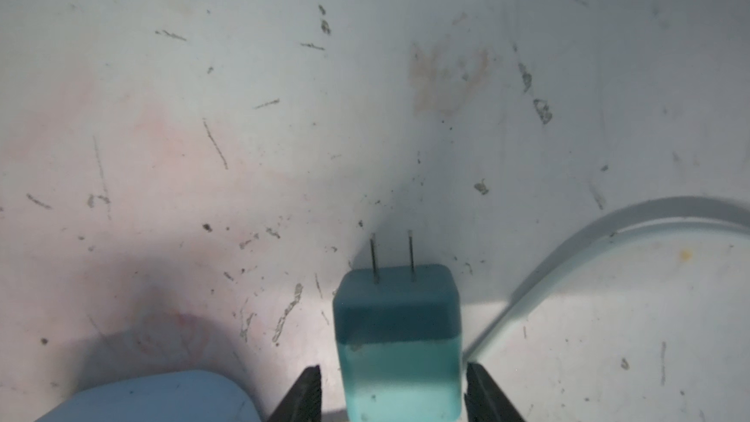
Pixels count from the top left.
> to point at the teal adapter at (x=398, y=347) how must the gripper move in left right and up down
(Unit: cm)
0.3 centimeters to the right / 0.9 centimeters up.
